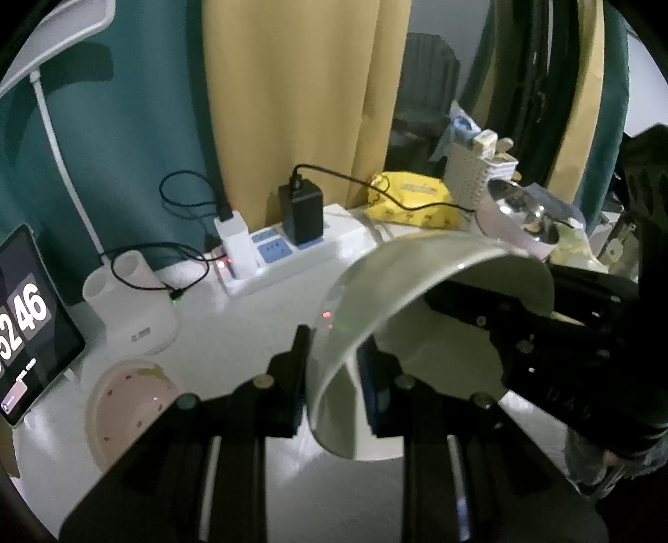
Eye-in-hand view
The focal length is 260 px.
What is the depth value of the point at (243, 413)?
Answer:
That's 6.1 cm.
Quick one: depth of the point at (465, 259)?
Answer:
Roughly 7.1 cm.
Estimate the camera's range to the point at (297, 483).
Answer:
Roughly 15.0 cm from the viewpoint.
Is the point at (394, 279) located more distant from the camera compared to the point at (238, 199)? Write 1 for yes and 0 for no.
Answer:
0
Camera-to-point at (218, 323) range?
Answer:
It's roughly 25.2 cm from the lens.
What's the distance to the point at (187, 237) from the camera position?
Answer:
About 28.4 cm.
